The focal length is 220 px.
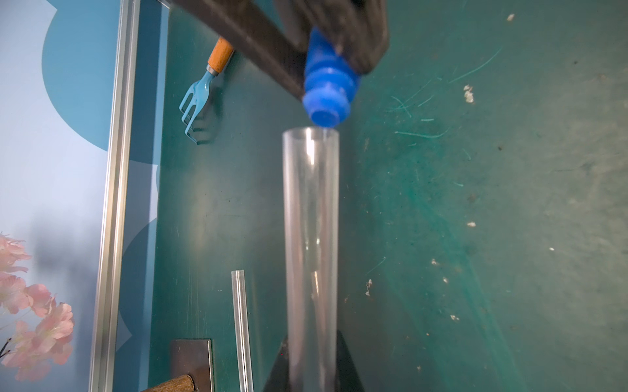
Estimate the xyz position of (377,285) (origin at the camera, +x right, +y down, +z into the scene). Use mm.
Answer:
(52, 51, 167)

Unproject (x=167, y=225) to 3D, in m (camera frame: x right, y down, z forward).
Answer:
(-0.279, 0.022, 0.433)

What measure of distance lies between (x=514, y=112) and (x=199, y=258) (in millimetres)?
380

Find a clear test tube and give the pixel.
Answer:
[310, 238]

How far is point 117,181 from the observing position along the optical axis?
1.353 ft

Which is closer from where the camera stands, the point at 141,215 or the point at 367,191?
the point at 367,191

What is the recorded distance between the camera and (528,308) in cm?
11.6

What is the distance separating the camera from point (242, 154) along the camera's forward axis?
29.1 cm

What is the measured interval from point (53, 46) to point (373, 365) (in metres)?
0.684

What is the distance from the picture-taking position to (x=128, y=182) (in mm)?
449

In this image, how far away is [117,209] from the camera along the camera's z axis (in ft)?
1.334

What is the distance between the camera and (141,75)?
0.481 m

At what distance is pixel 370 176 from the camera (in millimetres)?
177

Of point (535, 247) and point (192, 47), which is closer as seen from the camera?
point (535, 247)

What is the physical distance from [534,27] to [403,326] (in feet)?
0.605

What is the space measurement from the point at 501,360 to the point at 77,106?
67.0 cm

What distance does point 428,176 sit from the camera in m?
0.151

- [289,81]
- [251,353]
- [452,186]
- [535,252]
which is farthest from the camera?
[251,353]
